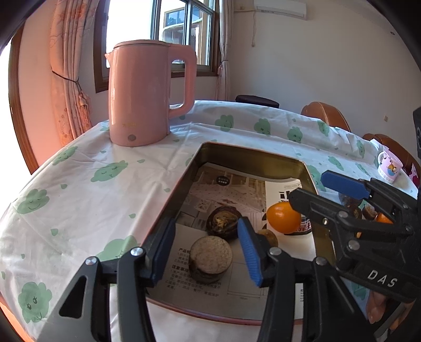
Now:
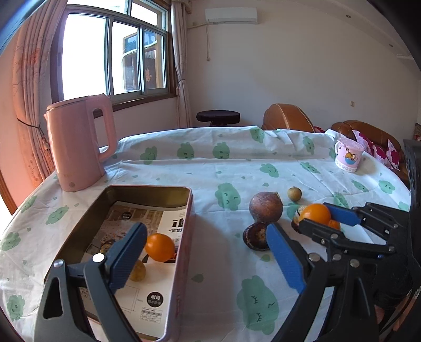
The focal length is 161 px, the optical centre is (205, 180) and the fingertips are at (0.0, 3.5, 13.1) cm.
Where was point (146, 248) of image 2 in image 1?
[272, 217]
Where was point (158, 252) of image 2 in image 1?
[290, 222]
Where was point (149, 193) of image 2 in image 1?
[249, 159]
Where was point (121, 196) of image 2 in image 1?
[214, 157]
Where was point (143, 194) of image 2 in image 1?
[242, 160]
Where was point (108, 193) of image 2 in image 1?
[203, 150]
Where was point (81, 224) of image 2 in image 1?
[182, 181]
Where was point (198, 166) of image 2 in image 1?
[277, 144]
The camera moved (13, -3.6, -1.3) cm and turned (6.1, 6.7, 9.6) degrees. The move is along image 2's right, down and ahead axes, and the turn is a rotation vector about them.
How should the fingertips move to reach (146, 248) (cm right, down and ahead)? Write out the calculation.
In image 1: (272, 217)
Lens distortion: too large to triangulate
Depth ≈ 16.6 cm
Right of the camera ≈ -6.9 cm
Down from the camera ≈ 8.0 cm
Offset = (right, down, depth) - fingertips = (-6.9, 8.0, 16.6) - (0.0, 3.5, 13.1) = (-6.9, 4.5, 3.5) cm
Between the fingers? no
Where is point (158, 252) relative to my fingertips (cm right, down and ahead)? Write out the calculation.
In image 1: (290, 222)
Lens distortion: too large to triangulate
Depth ≈ 16.1 cm
Right of the camera ≈ -5.3 cm
Down from the camera ≈ 8.1 cm
Offset = (right, down, depth) - fingertips = (-5.3, 8.1, 16.1) - (0.0, 3.5, 13.1) = (-5.3, 4.6, 3.0) cm
Between the fingers? no
